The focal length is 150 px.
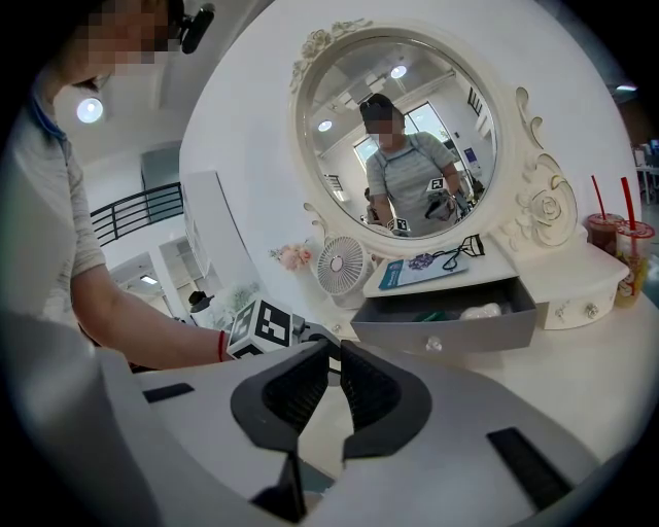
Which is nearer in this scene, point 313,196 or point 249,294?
point 249,294

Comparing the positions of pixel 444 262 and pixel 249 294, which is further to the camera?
pixel 249 294

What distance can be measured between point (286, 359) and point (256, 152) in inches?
33.19

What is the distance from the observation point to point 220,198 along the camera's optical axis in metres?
0.924

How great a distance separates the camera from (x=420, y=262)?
0.280 m

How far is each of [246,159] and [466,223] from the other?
94.3 cm

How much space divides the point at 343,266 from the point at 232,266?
0.889 metres

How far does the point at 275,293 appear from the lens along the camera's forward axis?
1.001 metres

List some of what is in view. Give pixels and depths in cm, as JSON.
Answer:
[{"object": "box", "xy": [453, 323], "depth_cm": 14.0}]

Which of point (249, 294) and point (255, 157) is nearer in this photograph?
point (249, 294)

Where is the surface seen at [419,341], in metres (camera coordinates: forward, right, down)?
(0.174, 0.112, 0.100)

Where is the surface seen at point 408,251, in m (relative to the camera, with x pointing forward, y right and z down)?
(0.340, 0.176, -0.029)

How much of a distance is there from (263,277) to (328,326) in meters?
0.727

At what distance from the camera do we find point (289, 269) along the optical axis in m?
0.541

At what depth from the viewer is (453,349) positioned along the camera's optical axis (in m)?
0.148

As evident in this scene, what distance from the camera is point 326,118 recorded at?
36.4cm

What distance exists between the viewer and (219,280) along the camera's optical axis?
0.860 m

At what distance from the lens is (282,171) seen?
54.5 cm
